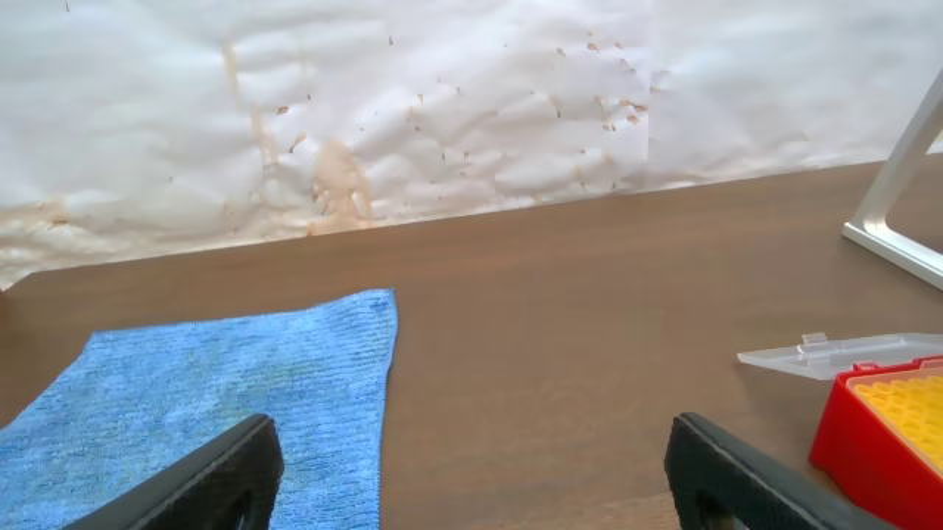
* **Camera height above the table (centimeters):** 24.4
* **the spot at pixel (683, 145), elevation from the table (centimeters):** 5.2
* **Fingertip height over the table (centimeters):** 16.6
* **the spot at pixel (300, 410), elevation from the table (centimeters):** 0.0
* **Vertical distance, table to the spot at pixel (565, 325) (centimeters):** 0.0
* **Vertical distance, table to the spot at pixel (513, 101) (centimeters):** 12.9
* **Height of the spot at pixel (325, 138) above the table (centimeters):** 11.4
